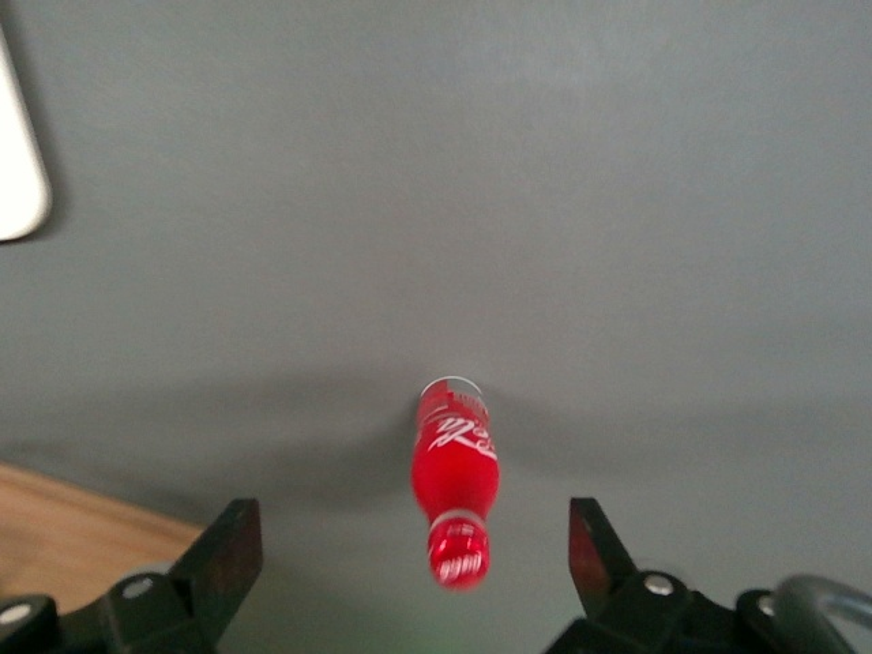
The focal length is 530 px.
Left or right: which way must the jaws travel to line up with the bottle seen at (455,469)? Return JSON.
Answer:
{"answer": "right"}
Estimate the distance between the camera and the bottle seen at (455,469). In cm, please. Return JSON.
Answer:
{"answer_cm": 27.7}
